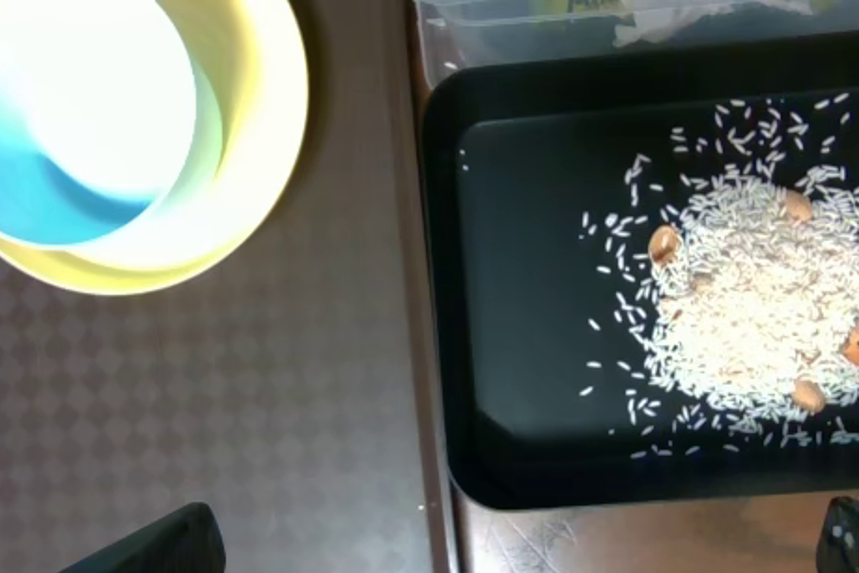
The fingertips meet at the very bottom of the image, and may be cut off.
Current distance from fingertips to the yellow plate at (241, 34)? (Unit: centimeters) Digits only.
28.4

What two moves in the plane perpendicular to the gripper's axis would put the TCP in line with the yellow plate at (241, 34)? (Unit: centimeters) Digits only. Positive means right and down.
-12.6, -8.2

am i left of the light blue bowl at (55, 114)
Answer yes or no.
no

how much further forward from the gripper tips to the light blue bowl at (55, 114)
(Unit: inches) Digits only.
9.3

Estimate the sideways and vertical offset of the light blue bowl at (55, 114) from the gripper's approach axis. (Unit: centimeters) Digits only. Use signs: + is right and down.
-22.2, -4.7

